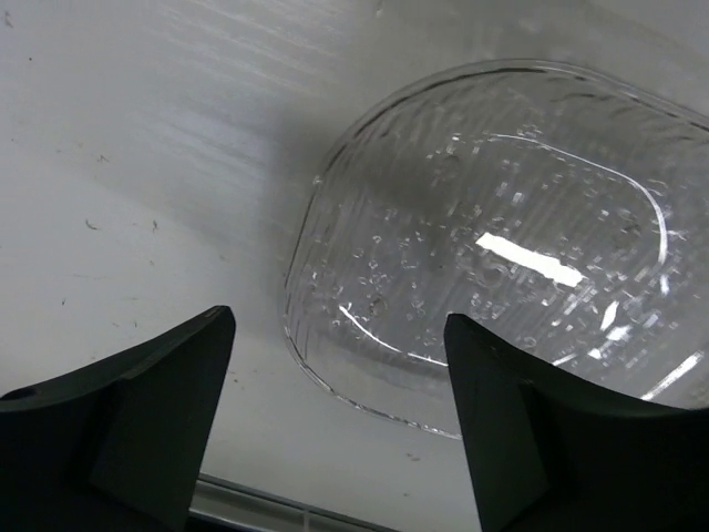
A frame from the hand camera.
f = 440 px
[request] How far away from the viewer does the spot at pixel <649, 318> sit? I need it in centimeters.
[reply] ~16.2 centimeters
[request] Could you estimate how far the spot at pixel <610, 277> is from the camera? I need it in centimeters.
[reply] ~15.4 centimeters
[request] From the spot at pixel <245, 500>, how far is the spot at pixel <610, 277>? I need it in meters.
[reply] ~0.255 meters
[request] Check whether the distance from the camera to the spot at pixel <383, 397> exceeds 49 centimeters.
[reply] no
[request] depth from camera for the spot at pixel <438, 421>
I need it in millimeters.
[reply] ~212 millimeters
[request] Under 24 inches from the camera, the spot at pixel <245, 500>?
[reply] yes
